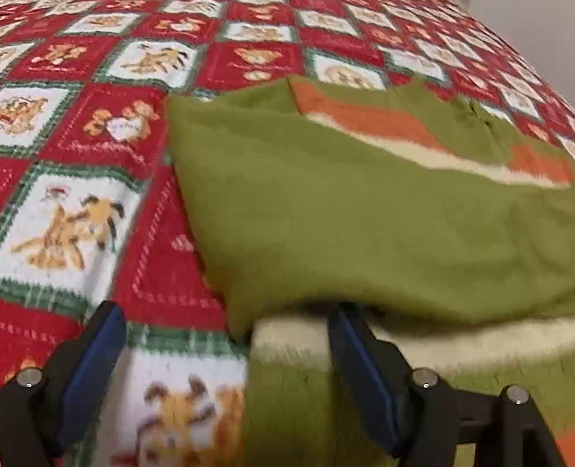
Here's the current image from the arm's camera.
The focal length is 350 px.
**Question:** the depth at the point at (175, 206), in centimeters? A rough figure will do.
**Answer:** 18 cm

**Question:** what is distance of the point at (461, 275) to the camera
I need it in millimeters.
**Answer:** 148 mm

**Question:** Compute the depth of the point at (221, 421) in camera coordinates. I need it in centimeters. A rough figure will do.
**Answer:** 11 cm

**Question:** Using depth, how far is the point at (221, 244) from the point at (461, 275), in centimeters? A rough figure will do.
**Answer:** 11 cm

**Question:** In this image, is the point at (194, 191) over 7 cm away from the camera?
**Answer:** yes

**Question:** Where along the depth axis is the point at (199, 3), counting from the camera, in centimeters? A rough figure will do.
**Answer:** 41 cm

